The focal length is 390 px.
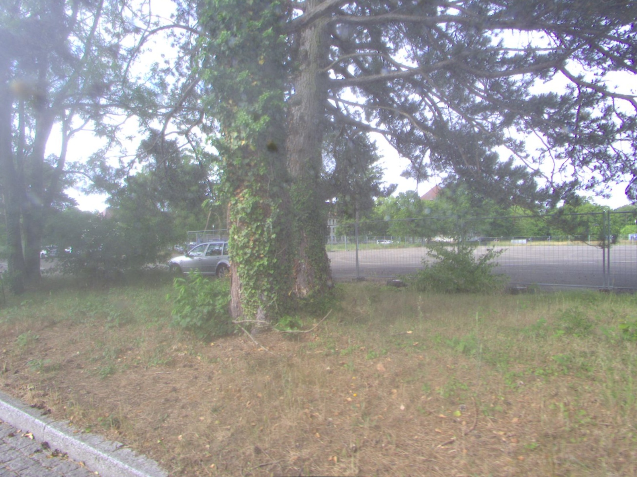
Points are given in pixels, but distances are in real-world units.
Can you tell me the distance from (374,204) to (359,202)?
3.43 ft

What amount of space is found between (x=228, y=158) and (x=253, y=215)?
2.34 feet

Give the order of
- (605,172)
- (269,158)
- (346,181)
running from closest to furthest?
(269,158) → (605,172) → (346,181)

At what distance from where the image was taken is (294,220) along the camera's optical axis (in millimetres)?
5215

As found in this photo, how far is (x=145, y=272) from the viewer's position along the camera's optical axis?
40.8ft

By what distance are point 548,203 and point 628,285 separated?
4.54 m

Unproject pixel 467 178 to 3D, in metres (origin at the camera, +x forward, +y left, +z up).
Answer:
(13.33, -5.06, 1.97)

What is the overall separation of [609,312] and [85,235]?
12.4 m

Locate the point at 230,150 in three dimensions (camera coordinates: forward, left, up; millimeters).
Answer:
(4484, 1010, 972)

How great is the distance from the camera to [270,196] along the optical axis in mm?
4652

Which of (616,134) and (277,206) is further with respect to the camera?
(616,134)

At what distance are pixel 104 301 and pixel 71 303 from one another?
2.68 feet

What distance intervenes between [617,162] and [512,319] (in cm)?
427

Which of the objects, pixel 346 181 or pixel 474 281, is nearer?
pixel 474 281

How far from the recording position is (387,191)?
608 inches

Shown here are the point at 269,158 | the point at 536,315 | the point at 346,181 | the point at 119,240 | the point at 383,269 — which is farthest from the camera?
the point at 383,269

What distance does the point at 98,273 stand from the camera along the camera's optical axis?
1164 cm

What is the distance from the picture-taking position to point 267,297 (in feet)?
15.3

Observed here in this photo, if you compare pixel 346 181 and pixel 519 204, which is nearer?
pixel 519 204

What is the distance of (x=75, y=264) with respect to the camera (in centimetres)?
1124

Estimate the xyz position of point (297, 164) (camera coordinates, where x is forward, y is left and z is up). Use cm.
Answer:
(722, 39, 132)

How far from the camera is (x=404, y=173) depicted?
13.9m

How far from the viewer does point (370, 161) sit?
15.6 meters
